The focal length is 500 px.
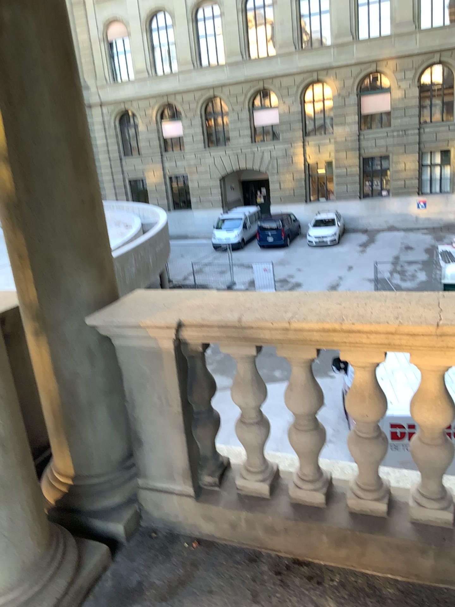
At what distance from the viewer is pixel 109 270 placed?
7.06 ft

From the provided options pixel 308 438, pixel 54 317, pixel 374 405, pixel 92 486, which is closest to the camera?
pixel 374 405

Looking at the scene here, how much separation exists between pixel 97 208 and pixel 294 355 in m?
1.00

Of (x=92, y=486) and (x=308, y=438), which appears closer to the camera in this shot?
(x=308, y=438)

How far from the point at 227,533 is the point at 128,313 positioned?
1001 millimetres

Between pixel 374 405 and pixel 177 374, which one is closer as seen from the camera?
pixel 374 405

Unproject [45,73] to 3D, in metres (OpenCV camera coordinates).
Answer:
(-0.66, -0.81, 1.82)

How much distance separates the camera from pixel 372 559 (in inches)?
73.2

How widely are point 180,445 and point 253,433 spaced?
311mm

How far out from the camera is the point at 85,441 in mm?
2197

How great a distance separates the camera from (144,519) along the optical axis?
88.3 inches

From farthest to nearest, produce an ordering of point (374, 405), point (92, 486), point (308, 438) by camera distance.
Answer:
point (92, 486)
point (308, 438)
point (374, 405)

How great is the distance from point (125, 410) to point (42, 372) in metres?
0.40

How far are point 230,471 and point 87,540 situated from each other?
2.10ft

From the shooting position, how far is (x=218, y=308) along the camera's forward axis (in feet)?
6.02

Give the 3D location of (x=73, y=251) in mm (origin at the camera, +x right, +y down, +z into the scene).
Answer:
(-609, -181, 2004)

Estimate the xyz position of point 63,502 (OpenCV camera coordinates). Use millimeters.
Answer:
(-714, 905, 2213)

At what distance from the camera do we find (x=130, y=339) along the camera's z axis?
1.96 metres

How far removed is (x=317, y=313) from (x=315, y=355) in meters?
0.20

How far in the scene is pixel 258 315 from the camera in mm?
1785

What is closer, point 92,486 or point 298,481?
point 298,481

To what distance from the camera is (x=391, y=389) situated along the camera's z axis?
175 centimetres

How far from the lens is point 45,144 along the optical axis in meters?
1.87
